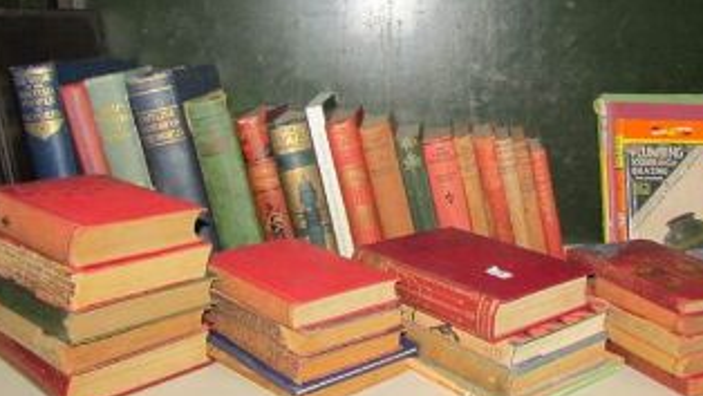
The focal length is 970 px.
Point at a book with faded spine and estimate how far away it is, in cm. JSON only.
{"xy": [330, 168], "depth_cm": 101.0}
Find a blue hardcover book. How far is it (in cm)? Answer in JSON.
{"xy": [310, 385], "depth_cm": 83.4}
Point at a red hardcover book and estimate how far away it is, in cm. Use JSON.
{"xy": [86, 218], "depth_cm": 80.5}
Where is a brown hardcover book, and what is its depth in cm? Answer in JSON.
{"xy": [88, 278], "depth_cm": 79.4}
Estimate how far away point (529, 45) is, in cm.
122.4
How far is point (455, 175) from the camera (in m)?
1.040
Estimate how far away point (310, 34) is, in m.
1.199
